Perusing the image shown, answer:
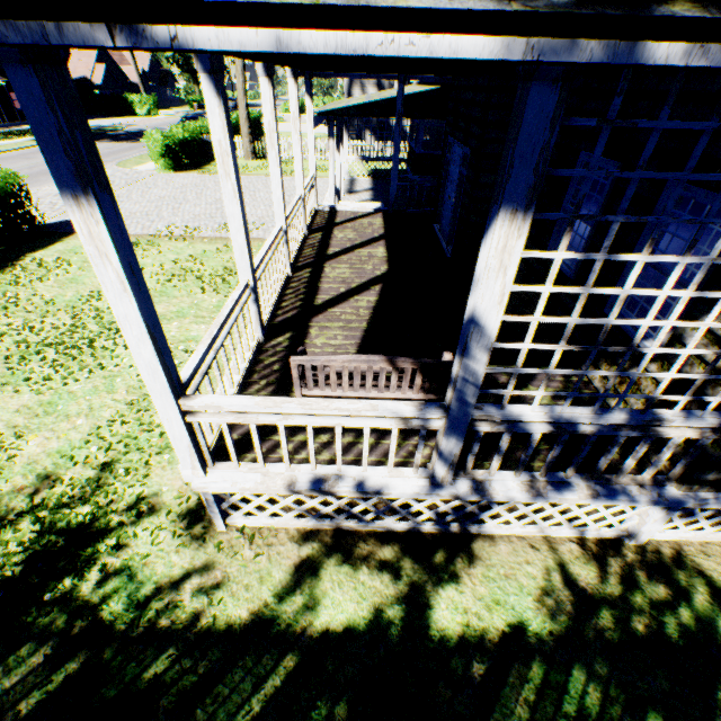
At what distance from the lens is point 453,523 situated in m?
4.37

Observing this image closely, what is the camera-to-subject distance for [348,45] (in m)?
1.25

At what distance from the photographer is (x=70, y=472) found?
4.90m

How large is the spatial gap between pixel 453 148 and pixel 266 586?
31.9 feet

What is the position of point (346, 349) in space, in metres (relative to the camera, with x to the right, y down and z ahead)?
(-0.22, -0.17, 5.61)

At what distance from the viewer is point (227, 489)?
361 centimetres

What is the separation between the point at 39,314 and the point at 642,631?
11.6 meters

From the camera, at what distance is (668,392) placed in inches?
150

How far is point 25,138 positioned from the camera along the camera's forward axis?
2884cm

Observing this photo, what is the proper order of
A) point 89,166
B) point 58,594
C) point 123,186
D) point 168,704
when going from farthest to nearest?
point 123,186 → point 58,594 → point 168,704 → point 89,166

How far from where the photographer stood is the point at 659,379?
3.93 meters

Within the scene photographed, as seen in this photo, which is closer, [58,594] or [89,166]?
[89,166]

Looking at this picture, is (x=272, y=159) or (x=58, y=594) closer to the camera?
(x=58, y=594)

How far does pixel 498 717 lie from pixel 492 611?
2.65 feet

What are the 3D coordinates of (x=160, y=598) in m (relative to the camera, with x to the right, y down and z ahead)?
(-2.06, 2.46, 3.71)

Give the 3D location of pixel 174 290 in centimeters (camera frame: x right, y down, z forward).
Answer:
(-474, -179, 916)

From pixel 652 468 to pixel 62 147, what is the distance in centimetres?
525

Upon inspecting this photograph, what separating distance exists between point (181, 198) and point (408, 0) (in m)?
18.0

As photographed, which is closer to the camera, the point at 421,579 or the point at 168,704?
the point at 168,704

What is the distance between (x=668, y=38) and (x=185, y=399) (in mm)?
3487

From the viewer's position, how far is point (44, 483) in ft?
15.6

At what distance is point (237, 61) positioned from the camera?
2092cm

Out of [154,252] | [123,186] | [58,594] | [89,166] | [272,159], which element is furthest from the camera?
[123,186]
